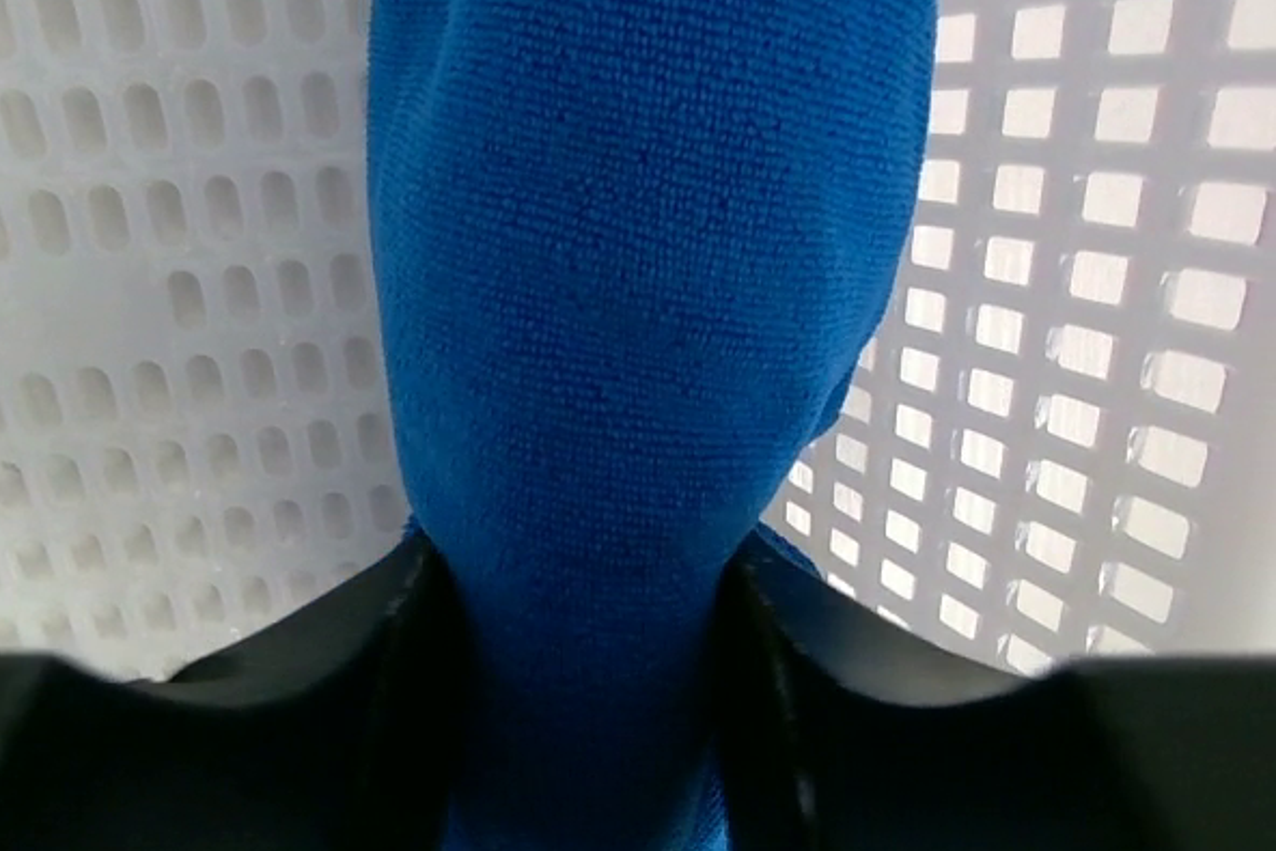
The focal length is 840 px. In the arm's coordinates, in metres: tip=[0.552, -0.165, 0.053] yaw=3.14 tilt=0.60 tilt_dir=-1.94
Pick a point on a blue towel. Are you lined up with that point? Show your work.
Blue towel: at (652, 91)
Spot straight below the gripper: (584, 491)
Offset right in the picture ~ -0.003 m
Offset up in the picture ~ 0.065 m
Picture right, in the arm's axes = (cos(yaw), sin(yaw)) = (cos(3.14), sin(3.14)) = (-1.000, 0.002)
Picture up, in the arm's axes = (-sin(yaw), cos(yaw)) = (-0.002, -1.000)
Move = offset right * picture right + offset up * picture up = -0.003 * (-1.000, 0.002) + 0.065 * (-0.002, -1.000) = (0.003, -0.065) m
New position = tip + move = (0.552, -0.165) + (0.003, -0.065) = (0.555, -0.230) m
Length of the move = sqrt(0.003**2 + (-0.065)**2) = 0.065 m
Lined up (within 0.02 m)? 0.065 >= 0.02, so no
